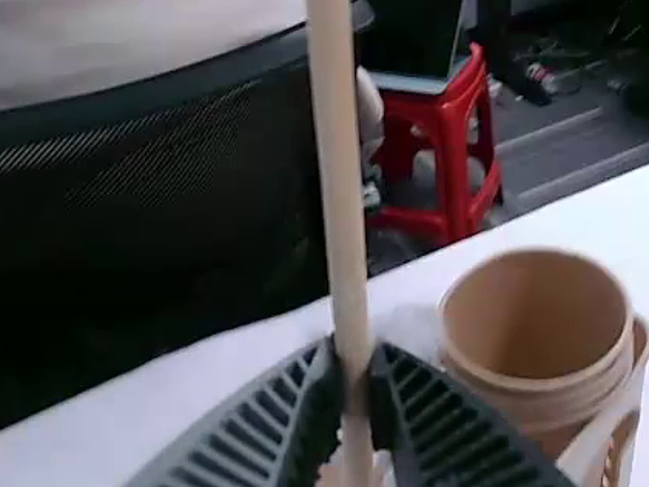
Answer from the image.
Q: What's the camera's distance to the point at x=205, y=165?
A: 600 millimetres
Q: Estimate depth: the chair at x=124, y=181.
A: 579 millimetres
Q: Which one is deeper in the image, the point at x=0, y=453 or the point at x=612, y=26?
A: the point at x=612, y=26
